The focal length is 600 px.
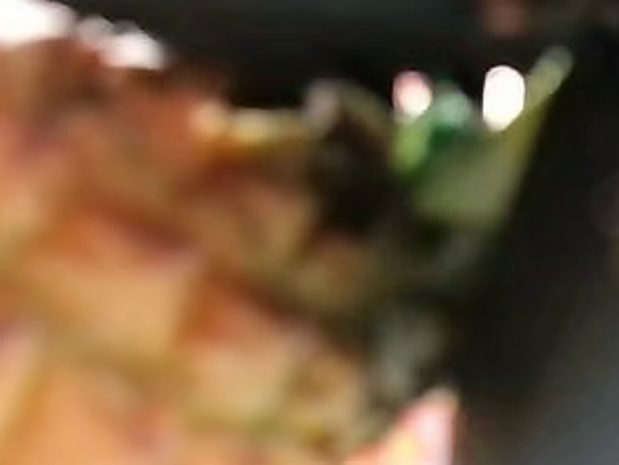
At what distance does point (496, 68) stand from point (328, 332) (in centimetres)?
3.7

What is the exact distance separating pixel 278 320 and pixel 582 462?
0.118 ft

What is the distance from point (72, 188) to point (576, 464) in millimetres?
59

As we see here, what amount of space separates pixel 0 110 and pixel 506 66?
5.5 centimetres

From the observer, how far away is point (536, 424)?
0.187 ft

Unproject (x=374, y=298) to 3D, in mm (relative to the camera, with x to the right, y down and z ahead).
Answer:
(8, 8, 74)

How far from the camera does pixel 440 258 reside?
0.245ft

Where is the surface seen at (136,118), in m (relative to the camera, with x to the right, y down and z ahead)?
(-0.019, -0.013, 0.073)

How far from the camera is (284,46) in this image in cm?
6.8

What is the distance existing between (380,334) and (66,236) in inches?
1.41

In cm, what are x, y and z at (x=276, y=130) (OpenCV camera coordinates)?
(-0.4, -1.2, 7.7)

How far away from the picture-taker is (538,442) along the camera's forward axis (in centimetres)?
5.8

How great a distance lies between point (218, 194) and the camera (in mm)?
73

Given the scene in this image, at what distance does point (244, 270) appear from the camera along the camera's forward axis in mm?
71

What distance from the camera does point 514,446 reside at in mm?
60

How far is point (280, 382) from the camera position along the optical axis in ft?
0.23

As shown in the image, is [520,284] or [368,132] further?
[368,132]

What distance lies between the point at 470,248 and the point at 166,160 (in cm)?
3.7

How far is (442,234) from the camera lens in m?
0.07
